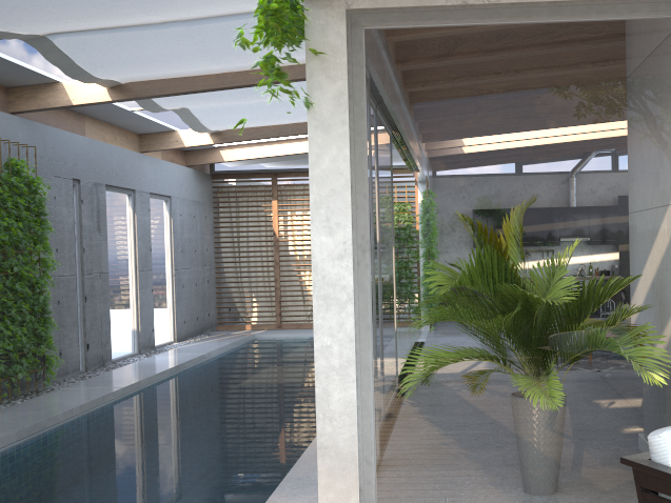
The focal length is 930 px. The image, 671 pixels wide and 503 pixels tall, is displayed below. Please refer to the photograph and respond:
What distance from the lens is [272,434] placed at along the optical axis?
26.4 ft

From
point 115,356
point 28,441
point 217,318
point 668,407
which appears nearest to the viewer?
point 668,407

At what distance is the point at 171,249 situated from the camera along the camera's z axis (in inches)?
631

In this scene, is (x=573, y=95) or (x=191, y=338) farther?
(x=191, y=338)

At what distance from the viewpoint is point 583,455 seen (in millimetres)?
4547

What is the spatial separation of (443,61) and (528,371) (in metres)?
1.60

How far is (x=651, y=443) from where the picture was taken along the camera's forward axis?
3.42 metres

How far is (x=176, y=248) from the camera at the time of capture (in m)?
16.2

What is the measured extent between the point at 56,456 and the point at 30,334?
312 centimetres

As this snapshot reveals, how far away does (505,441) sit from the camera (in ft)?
15.1

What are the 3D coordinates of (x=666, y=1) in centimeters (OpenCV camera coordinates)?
(160, -121, 445)

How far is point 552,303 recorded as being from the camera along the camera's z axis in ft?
15.0

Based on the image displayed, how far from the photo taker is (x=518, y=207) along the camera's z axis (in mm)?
4586

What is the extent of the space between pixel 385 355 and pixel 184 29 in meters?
4.99

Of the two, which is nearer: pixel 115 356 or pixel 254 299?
pixel 115 356

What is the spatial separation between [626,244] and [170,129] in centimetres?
1106

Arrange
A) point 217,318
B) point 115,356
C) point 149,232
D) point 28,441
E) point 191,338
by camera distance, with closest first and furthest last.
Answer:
1. point 28,441
2. point 115,356
3. point 149,232
4. point 191,338
5. point 217,318

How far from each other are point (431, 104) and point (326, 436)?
1736 mm

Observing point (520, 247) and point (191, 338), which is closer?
point (520, 247)

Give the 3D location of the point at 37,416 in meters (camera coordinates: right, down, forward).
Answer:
(-2.79, 1.55, 9.01)

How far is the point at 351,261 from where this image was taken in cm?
464

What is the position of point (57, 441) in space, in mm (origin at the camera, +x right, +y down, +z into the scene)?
(-2352, 1619, 8114)

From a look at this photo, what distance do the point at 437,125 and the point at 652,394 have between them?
171 centimetres
